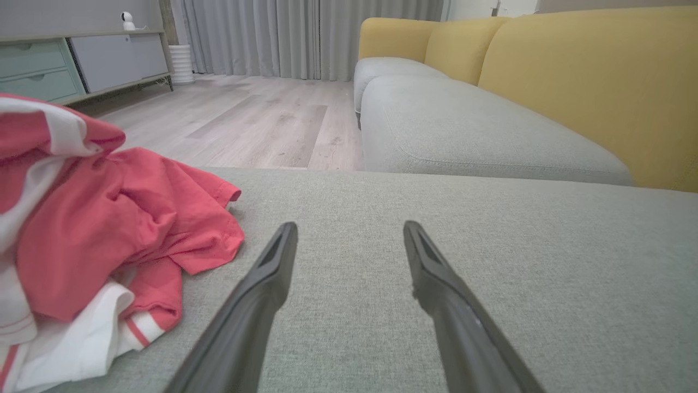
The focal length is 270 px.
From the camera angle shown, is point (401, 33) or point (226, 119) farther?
point (401, 33)

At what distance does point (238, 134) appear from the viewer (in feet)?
5.105

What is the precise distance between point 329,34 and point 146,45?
1901 mm

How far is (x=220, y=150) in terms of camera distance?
1338 millimetres

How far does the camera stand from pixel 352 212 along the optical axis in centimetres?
27.8

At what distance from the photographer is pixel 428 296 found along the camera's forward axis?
82 mm

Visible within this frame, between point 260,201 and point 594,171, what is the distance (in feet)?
2.200

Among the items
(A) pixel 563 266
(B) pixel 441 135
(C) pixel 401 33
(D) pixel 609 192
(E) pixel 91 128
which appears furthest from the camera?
(C) pixel 401 33

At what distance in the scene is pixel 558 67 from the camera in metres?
0.874

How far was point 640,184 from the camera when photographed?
0.592 m

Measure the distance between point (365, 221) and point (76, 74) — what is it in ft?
7.209

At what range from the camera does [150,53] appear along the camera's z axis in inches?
81.65

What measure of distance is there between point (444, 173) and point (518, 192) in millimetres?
206

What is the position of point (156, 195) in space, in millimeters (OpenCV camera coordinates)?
(-145, -10, 197)

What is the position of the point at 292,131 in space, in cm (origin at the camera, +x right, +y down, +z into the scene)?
(-34.8, -47.0, 162.7)

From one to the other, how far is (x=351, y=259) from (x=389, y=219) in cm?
7.0

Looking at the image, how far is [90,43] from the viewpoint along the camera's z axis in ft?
5.054

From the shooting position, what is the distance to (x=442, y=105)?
2.587 ft

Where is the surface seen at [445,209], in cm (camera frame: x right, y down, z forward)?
(10.4, 0.1, 28.9)

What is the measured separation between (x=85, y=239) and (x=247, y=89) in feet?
9.370

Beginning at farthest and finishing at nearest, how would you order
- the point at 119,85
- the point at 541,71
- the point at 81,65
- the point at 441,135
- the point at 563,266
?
the point at 119,85 > the point at 81,65 > the point at 541,71 > the point at 441,135 > the point at 563,266

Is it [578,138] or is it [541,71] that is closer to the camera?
[578,138]

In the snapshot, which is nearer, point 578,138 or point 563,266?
point 563,266
